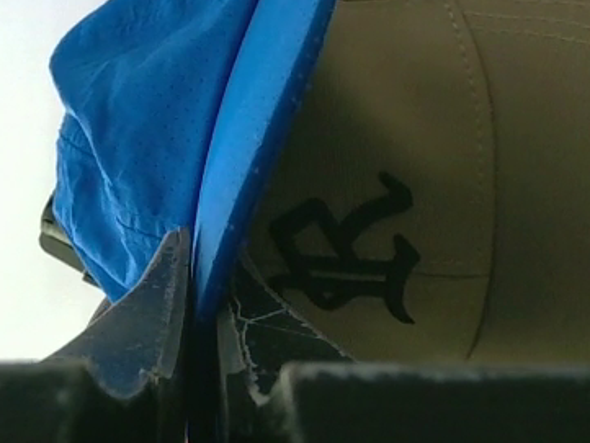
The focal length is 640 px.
The spot at pixel column 152, row 175 is how far from the camera?
=> around 15.6 cm
The spot at pixel column 33, row 180 is how far from the camera?
=> around 93.1 cm
The spot at pixel column 358, row 192 is how far from the camera?
=> around 18.0 cm
The spot at pixel column 95, row 82 is how far from the camera?
=> around 16.6 cm
